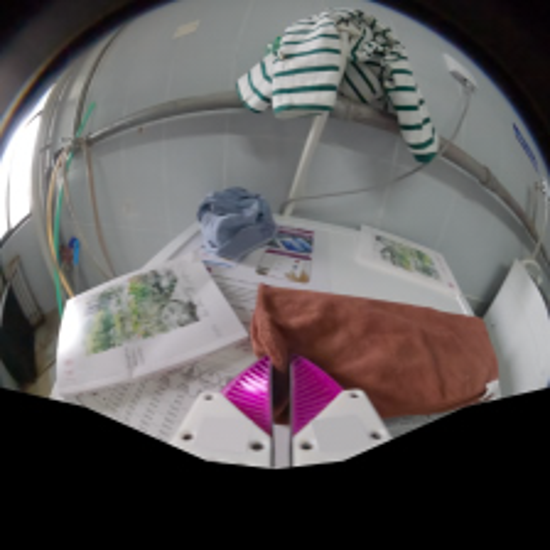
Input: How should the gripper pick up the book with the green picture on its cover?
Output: Grip it firmly by one edge and keep it level
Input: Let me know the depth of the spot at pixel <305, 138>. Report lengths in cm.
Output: 40.8 cm
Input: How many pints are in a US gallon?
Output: Eight pints
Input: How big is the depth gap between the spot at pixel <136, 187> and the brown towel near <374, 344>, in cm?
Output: 36.1 cm
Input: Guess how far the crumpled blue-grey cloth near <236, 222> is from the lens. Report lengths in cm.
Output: 35.2 cm
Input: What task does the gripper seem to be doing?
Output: Folding or tidying fabric items
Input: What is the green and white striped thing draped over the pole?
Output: It looks like a striped piece of clothing.
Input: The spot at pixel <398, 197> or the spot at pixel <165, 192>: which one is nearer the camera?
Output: the spot at pixel <398, 197>
